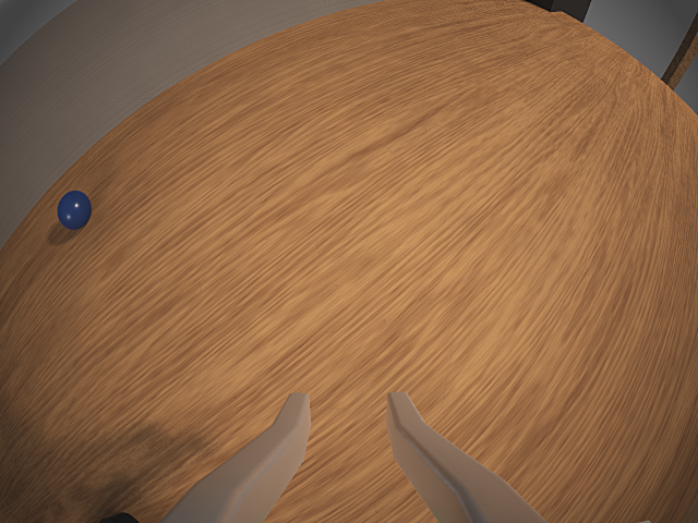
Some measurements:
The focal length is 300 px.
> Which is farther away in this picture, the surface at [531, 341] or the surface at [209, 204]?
The surface at [209, 204]
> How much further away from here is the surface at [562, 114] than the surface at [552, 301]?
Approx. 9.0 centimetres
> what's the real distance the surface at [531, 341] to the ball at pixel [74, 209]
Approx. 41.7 centimetres
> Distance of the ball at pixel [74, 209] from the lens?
Approx. 20.8 centimetres
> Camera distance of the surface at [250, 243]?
Approx. 21.6 centimetres
